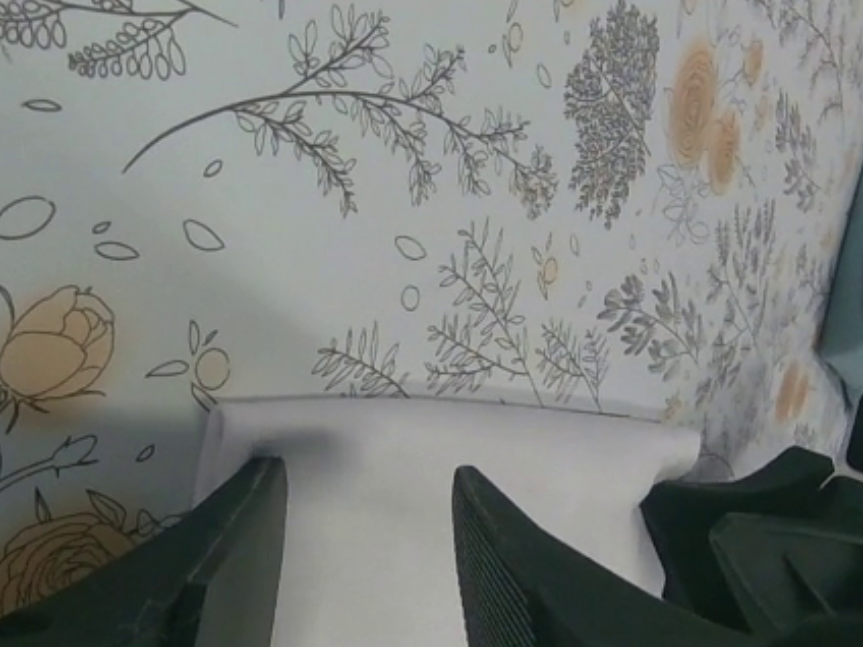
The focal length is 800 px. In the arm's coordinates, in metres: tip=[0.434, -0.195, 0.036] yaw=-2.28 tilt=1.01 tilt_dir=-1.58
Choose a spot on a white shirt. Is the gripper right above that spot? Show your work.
White shirt: at (355, 623)
Spot straight below the gripper: (290, 457)
Error right in the image ≈ 0.020 m
Error up in the image ≈ -0.049 m
Image right, in the arm's axes = (cos(yaw), sin(yaw)) = (cos(-2.28), sin(-2.28)) = (-0.651, -0.759)
Image up, in the arm's axes = (-sin(yaw), cos(yaw)) = (0.759, -0.651)
Move = error right × image right + error up × image up = 0.020 × (-0.651, -0.759) + (-0.049) × (0.759, -0.651) = (-0.050, 0.017) m
New position = tip + move = (0.434, -0.195) + (-0.050, 0.017) = (0.384, -0.178) m
Length of the move = √((-0.050)² + 0.017²) = 0.053 m
Lined up (within 0.02 m)? 0.053 ≥ 0.02, so no
